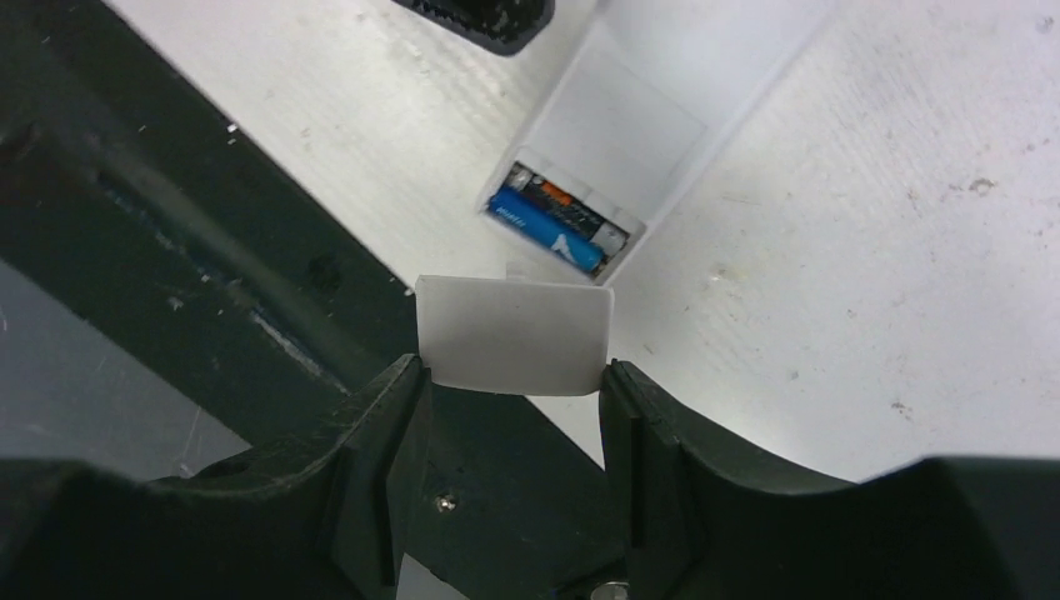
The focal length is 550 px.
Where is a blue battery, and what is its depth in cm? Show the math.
Position in the image: (509, 205)
Opposite edges: (494, 195), (597, 266)
Size in the image = sqrt((597 - 494)**2 + (266 - 195)**2) = 125 px
True size ~ 4.2 cm
Depth = focal length * true size / size in the image = 550 * 4.2 / 125 = 18.5 cm
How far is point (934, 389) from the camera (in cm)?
20.8
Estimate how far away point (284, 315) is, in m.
0.232
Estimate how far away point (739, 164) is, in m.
0.177
